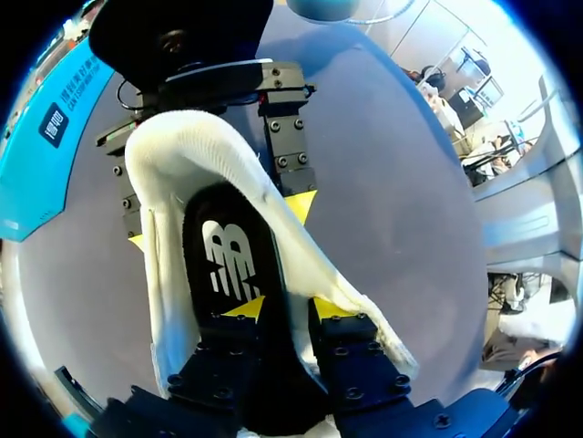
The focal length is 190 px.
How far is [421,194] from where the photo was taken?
0.199 m

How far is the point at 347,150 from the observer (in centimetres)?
19.1

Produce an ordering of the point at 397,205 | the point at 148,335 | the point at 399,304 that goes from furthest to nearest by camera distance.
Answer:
the point at 397,205
the point at 399,304
the point at 148,335

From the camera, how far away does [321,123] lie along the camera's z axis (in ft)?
0.636

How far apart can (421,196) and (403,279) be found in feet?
0.349

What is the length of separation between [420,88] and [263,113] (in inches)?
92.10

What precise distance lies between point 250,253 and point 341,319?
2.46 inches

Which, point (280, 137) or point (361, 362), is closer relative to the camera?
point (361, 362)

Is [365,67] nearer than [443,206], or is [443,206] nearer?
[443,206]

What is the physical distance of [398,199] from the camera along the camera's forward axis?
190mm

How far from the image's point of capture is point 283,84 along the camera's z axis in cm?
7.8

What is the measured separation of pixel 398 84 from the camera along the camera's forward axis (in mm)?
256

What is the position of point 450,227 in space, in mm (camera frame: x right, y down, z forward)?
(225, 6, 201)

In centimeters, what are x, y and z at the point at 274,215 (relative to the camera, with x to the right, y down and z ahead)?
(-0.6, -0.3, 7.3)

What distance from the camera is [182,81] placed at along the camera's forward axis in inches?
2.51

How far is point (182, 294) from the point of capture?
7.8 centimetres

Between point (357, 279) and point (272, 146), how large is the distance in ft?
0.440

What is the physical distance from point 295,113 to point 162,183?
3.01 inches

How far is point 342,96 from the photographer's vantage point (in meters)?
0.212

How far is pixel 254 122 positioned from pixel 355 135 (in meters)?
0.115

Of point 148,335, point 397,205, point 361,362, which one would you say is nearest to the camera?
point 361,362

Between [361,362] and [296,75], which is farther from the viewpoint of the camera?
[296,75]

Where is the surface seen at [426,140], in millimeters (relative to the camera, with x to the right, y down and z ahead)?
(218, -133, 229)
